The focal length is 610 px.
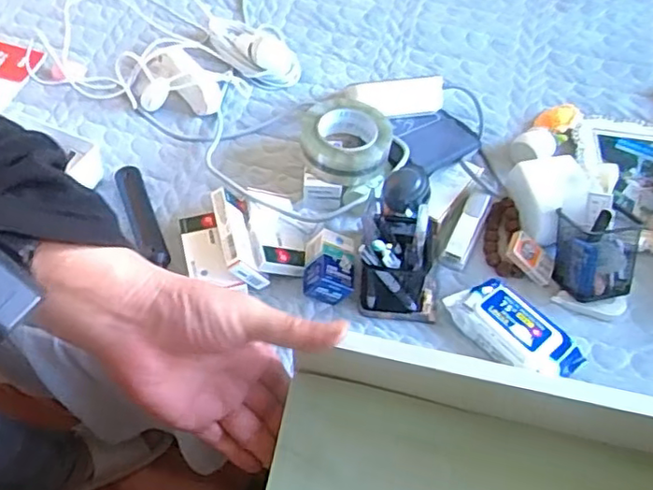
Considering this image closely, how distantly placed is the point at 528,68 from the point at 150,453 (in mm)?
891

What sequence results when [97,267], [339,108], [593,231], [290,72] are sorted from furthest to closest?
[290,72]
[339,108]
[593,231]
[97,267]

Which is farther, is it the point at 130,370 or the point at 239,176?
the point at 239,176

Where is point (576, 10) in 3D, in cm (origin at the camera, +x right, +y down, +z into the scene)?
(43.4, -40.5, 106.5)

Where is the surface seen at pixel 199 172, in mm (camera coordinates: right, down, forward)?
(-180, -103, 872)

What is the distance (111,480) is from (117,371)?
2.609 feet

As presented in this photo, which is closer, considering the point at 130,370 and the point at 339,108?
the point at 130,370

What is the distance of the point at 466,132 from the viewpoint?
874mm

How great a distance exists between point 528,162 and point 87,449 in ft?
2.71

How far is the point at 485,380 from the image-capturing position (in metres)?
0.36

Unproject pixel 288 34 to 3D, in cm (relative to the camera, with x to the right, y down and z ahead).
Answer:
(-6.5, -35.6, 103.8)

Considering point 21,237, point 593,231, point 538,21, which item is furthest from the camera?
point 538,21

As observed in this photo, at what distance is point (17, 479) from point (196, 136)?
0.56 meters

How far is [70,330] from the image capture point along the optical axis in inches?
13.65

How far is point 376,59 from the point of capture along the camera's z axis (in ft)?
3.32

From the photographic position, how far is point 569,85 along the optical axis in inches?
38.55

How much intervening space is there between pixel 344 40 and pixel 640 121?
1.580 feet

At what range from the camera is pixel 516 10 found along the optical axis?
1074 millimetres

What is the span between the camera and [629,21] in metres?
1.07

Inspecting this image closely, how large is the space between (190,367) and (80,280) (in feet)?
0.29

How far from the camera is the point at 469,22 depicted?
3.450 ft

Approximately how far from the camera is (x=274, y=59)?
95.3 cm

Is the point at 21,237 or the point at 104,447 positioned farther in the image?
the point at 104,447
